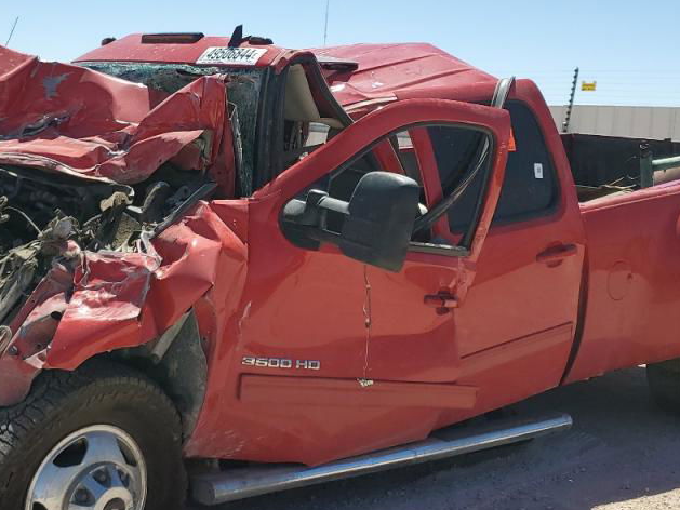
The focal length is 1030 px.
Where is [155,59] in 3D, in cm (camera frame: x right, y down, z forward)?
(-91, -97, 502)

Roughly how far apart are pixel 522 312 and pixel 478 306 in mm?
350

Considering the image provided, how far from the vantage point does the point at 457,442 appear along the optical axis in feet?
16.1

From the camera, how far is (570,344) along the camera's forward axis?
5.38 metres

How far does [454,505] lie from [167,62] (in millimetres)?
2484

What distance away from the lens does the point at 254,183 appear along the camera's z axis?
411 cm

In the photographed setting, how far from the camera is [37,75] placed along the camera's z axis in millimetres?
4611

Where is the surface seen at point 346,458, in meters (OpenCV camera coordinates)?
(0.02, 0.84, 4.41)

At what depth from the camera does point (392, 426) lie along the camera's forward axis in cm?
452

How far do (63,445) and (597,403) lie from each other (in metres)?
4.35

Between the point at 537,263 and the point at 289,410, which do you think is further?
the point at 537,263

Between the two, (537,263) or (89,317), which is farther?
(537,263)

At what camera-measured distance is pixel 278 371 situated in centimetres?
400

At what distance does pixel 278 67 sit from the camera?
4.29 meters

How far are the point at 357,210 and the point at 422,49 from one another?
2.18 m

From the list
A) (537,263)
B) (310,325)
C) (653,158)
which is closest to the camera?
(310,325)

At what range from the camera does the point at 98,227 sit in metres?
3.69

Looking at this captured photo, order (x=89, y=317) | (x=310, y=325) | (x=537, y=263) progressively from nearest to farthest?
(x=89, y=317) < (x=310, y=325) < (x=537, y=263)

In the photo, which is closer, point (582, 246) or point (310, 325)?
point (310, 325)

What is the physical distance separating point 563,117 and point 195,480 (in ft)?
38.7

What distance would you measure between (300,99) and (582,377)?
88.1 inches

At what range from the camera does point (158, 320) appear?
11.5ft

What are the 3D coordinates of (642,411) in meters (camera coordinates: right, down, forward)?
(1.88, 0.97, 6.89)
